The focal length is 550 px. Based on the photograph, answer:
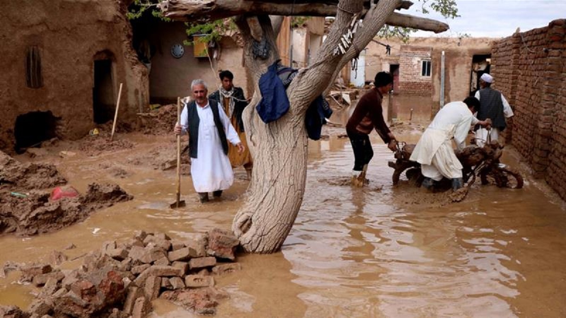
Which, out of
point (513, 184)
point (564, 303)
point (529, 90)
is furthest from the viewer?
point (529, 90)

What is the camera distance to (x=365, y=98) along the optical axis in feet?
26.0

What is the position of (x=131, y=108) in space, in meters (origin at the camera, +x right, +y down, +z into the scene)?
(-3.71, -1.25, 13.50)

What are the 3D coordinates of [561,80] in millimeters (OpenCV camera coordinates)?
(4068, -1144, 8039)

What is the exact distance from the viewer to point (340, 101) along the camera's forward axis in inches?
957

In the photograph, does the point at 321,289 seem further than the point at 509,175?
No

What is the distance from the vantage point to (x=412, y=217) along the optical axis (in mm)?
6621

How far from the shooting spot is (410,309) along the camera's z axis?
4.16 m

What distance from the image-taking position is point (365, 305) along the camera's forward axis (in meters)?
4.23

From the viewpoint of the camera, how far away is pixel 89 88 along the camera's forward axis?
12.0 meters

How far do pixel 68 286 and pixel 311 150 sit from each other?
26.5 feet

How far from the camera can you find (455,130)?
24.7ft

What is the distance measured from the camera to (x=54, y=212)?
6227 millimetres

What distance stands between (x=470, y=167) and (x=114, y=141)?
7.44 metres

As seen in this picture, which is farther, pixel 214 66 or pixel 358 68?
pixel 358 68

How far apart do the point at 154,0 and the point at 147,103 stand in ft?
8.75

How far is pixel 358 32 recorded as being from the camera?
5.11m

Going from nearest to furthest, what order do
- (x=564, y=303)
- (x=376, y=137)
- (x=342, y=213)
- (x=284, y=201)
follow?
(x=564, y=303), (x=284, y=201), (x=342, y=213), (x=376, y=137)

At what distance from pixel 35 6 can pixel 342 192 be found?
23.2ft

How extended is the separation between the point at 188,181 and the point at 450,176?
394 centimetres

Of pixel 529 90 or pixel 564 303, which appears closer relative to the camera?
pixel 564 303

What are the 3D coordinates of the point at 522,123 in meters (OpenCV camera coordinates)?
(4.57, -0.68, 10.48)

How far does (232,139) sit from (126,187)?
6.95 ft
